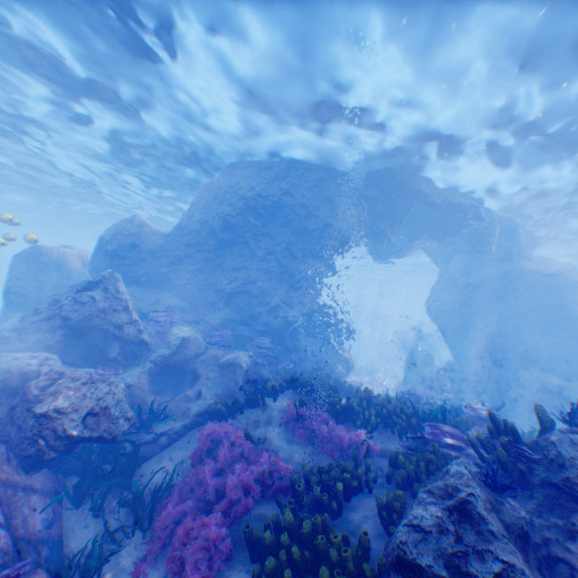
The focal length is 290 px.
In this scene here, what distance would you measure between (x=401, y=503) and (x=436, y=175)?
15376 mm

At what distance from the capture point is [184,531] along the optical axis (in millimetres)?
5520

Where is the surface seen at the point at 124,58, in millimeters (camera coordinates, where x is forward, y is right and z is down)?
(10505, -5898, -8258)

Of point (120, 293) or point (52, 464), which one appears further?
point (120, 293)

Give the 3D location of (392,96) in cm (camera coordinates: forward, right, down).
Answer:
(1055, 372, -696)

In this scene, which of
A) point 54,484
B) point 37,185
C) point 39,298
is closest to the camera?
point 54,484

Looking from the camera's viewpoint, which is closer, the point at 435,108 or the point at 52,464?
the point at 52,464

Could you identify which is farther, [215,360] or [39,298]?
[39,298]

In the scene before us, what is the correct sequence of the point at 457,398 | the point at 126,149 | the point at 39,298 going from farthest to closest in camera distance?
the point at 457,398
the point at 126,149
the point at 39,298

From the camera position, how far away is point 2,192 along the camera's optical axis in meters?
29.4

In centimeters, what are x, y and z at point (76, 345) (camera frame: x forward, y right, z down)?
(959, -697, 185)

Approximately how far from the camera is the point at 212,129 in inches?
552

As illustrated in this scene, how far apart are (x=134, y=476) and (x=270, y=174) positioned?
14.0 metres

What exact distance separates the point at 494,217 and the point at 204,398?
771 inches

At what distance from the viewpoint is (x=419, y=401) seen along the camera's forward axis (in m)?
11.3

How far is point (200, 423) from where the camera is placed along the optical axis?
29.6ft

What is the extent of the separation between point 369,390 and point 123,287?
9.55 metres

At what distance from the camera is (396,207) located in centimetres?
1654

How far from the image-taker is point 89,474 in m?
7.10

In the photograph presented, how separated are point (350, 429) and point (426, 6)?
37.0ft

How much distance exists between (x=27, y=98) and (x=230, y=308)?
1347 cm

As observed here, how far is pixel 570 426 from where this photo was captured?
5.10 meters

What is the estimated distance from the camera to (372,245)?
66.1ft
